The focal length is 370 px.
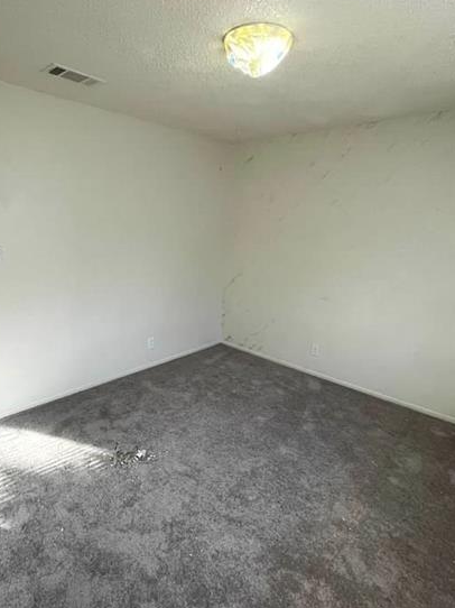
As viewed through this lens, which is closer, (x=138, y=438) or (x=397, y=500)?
(x=397, y=500)

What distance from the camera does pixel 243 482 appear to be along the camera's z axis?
2203mm

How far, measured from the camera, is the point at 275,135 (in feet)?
12.4

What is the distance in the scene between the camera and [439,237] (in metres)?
2.98

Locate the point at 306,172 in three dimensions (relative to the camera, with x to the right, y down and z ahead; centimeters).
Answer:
(73, -123, 365)

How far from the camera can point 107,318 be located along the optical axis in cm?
336

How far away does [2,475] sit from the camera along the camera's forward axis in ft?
6.87

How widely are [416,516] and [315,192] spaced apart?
2.71 metres

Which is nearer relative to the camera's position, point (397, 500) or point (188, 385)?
point (397, 500)

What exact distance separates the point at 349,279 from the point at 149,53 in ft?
7.90

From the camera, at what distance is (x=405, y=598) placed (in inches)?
61.9

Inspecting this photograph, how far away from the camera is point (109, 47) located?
1.91 m

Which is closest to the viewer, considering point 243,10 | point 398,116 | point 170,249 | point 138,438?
point 243,10

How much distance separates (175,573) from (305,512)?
79 centimetres

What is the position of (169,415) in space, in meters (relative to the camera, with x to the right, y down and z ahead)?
(-0.47, 0.90, 2.90)

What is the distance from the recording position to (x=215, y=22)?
1.70 m

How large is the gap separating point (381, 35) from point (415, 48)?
0.81 feet

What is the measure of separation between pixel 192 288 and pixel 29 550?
115 inches

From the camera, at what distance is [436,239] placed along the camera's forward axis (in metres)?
2.99

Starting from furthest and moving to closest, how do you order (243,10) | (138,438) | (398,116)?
(398,116), (138,438), (243,10)

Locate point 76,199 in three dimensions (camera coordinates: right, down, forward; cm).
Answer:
(-123, -84, 295)

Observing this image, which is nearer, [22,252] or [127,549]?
[127,549]

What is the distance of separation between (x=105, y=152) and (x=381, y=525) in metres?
3.24
